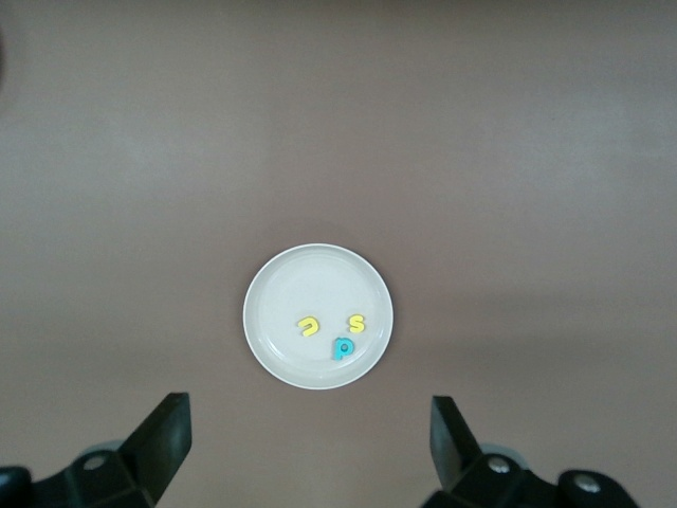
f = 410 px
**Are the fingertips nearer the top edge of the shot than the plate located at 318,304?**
no

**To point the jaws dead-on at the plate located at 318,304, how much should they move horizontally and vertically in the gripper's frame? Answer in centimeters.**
left by 1.6 and down by 5.2

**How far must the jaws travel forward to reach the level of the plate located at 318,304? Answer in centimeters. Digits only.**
39.1

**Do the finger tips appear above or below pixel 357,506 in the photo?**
above

